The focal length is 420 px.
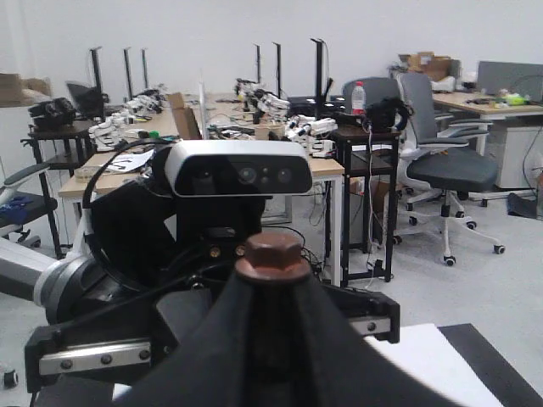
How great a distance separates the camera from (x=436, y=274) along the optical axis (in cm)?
225.4

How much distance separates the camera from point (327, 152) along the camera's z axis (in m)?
1.97

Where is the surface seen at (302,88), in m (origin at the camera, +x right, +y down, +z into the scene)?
(0.286, -0.921, 4.031)

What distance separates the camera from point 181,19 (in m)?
3.72

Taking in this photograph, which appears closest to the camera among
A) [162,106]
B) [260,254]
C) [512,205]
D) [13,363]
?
[260,254]

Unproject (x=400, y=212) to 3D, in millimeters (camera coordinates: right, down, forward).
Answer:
(902, 201, 2943)

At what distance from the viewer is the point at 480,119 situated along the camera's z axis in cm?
290.0

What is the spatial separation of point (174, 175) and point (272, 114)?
8.862 feet

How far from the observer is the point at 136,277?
231 mm

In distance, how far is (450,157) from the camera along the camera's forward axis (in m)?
2.65

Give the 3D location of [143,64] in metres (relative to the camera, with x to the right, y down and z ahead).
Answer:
(-1.157, -1.067, 3.757)

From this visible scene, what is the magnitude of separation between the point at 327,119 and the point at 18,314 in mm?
1822

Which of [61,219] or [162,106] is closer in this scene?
[61,219]

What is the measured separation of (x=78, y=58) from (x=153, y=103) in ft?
3.50

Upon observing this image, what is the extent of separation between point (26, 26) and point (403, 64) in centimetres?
340.0

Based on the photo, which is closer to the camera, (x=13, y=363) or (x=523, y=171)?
(x=13, y=363)

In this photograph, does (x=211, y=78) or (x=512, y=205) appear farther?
(x=211, y=78)

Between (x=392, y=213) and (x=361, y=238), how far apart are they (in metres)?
0.32

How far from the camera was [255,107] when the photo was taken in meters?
3.21

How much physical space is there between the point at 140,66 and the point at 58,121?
62.32 inches

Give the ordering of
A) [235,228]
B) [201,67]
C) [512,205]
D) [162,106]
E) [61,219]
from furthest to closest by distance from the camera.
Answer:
[201,67]
[162,106]
[512,205]
[61,219]
[235,228]

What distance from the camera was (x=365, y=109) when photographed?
2.03m

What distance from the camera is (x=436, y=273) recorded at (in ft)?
7.42
